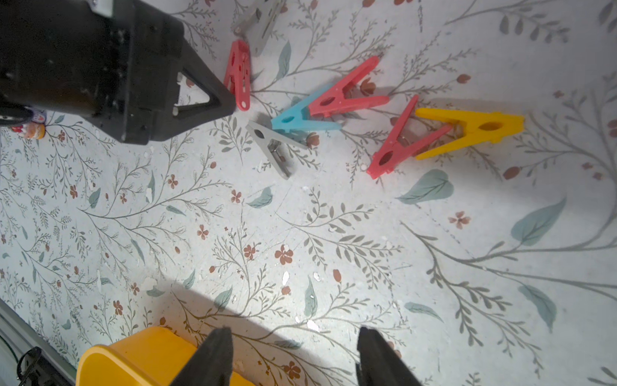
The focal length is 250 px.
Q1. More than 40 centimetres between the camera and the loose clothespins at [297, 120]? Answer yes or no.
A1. no

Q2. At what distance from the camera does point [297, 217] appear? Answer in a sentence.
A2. The distance between the lens and point [297, 217] is 21.2 centimetres.

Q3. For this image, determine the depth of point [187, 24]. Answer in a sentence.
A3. From the lens, point [187, 24] is about 24.8 centimetres away.

